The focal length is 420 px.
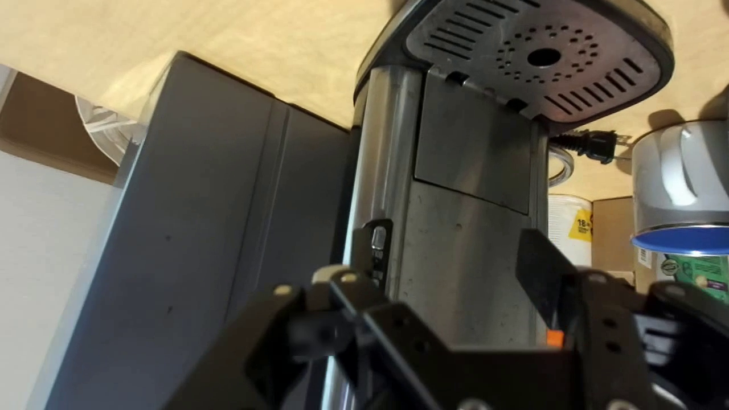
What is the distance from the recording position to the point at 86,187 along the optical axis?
3.699ft

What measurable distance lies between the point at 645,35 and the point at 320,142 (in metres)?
0.268

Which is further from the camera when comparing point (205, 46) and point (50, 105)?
point (50, 105)

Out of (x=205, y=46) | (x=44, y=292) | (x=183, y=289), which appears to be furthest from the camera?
(x=44, y=292)

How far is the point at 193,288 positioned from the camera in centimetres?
30.7

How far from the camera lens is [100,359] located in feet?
0.868

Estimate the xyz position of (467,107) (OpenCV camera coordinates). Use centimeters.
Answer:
(7.0, -6.9, 29.1)

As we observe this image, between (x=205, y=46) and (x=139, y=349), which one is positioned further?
(x=205, y=46)

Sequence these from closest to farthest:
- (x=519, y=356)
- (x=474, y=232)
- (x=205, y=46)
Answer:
1. (x=519, y=356)
2. (x=474, y=232)
3. (x=205, y=46)

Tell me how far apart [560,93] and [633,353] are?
241 mm

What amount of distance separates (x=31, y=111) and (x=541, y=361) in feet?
4.071

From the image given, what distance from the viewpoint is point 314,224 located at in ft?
1.265

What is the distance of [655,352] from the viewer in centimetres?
11.6

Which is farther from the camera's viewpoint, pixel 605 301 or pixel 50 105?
pixel 50 105

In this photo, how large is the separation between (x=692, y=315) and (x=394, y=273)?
0.151m

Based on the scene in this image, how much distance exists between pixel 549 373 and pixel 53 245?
4.303 feet

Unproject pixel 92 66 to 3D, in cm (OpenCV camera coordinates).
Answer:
(-24.9, -12.7, 38.0)

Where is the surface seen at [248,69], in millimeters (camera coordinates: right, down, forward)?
(-99, -115, 349)

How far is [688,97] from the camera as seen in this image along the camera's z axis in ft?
0.985

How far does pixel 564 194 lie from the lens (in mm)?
508

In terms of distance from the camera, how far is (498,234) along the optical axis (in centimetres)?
28.2

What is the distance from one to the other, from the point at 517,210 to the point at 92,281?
0.946 ft

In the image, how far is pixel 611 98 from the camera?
28.2cm
